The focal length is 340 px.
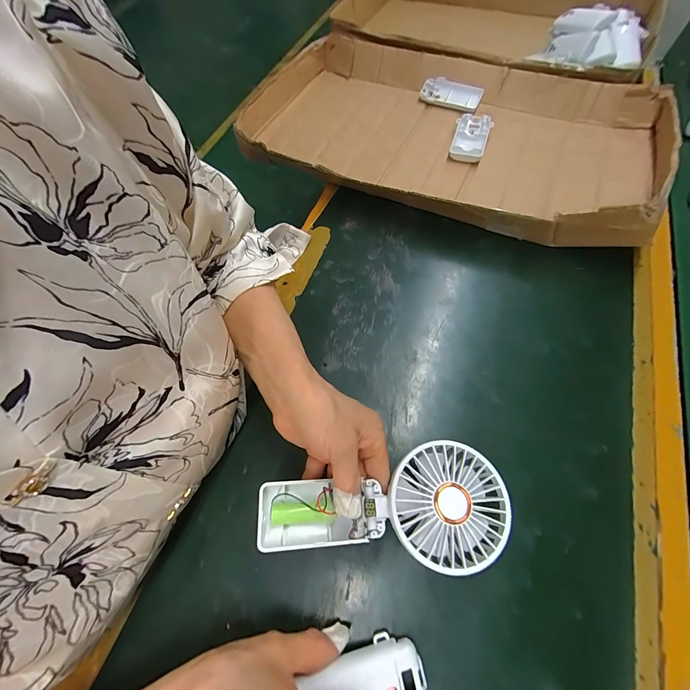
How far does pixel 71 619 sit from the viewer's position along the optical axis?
0.186 metres

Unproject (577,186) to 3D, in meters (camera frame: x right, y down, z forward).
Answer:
(0.314, -0.213, 0.446)

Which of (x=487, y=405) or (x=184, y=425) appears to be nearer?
(x=184, y=425)

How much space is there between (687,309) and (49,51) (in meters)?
0.804

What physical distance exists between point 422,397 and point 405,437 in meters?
0.042

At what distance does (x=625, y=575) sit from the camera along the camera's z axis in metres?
0.259

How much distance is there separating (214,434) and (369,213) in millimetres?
335

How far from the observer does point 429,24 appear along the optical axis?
2.413 ft

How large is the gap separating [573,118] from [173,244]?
1.995 ft

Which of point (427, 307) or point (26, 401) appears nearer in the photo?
point (26, 401)

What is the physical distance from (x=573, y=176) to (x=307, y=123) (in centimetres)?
39.1

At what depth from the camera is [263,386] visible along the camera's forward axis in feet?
0.890

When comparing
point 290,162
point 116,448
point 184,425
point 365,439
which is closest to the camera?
point 116,448

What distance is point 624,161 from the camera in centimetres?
43.9

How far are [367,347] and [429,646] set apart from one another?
0.240 meters

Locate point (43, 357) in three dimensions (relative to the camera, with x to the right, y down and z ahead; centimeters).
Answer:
(-13.2, 0.5, 15.0)

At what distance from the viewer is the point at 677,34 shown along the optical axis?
1.791ft

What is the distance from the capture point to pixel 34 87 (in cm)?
12.9

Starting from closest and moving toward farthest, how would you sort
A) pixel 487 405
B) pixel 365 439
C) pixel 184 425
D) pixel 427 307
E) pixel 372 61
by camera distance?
pixel 184 425
pixel 365 439
pixel 487 405
pixel 427 307
pixel 372 61

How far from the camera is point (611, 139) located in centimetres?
47.5

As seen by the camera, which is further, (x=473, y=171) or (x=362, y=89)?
(x=362, y=89)

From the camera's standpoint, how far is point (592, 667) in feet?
0.777

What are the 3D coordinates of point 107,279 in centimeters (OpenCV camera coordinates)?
(-11.0, -3.1, 15.8)
